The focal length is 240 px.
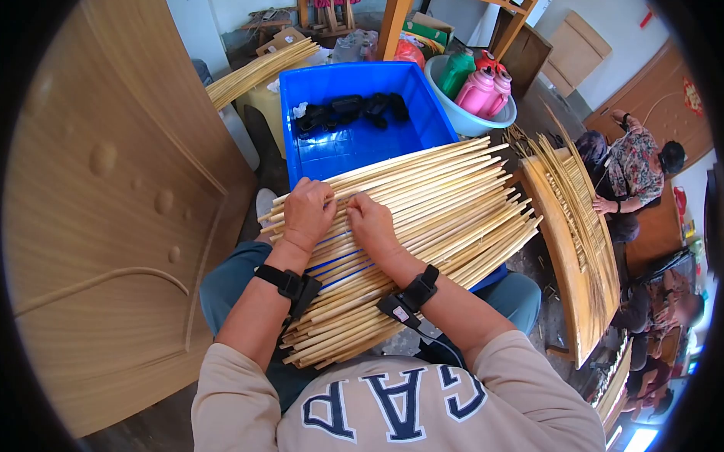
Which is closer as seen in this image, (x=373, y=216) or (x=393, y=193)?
(x=373, y=216)

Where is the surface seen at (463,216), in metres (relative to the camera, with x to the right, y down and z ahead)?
(0.204, -0.018, 0.443)

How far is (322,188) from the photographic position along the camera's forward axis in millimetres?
348

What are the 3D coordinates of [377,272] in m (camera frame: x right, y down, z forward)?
(0.025, 0.078, 0.389)

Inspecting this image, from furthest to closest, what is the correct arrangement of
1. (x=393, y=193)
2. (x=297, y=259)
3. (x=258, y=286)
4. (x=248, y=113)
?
(x=248, y=113)
(x=393, y=193)
(x=297, y=259)
(x=258, y=286)

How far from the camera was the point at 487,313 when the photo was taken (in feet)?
0.922

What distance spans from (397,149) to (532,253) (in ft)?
2.626

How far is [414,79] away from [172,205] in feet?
2.358

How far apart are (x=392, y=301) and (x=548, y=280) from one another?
3.474 ft

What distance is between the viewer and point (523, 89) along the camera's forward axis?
1139 mm

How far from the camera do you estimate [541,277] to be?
0.881m

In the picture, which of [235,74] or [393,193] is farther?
[235,74]

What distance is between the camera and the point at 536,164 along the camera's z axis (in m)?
0.715

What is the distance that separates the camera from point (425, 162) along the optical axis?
45.9 centimetres

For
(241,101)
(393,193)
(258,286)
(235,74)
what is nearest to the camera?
(258,286)

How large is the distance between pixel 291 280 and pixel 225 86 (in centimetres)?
58.2

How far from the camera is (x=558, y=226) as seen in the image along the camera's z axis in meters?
0.657

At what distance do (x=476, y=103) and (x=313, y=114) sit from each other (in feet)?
2.310

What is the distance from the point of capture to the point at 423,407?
0.192 meters

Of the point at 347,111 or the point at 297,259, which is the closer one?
the point at 297,259

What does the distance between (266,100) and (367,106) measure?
0.320m

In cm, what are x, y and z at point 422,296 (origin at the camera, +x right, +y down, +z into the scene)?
(8.5, 9.9, 31.5)

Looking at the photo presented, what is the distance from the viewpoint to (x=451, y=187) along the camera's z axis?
458mm
